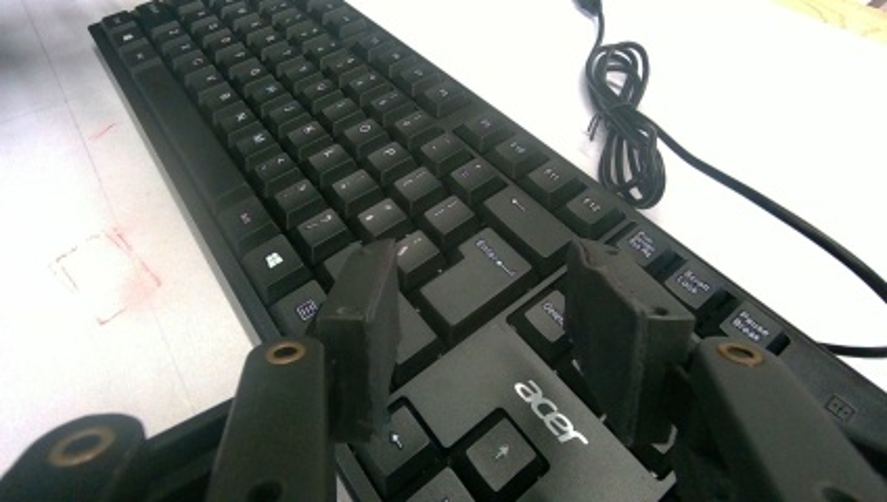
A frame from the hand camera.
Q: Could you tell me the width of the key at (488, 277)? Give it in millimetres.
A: 20
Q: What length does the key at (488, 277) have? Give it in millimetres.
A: 36
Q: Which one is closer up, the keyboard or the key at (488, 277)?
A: key
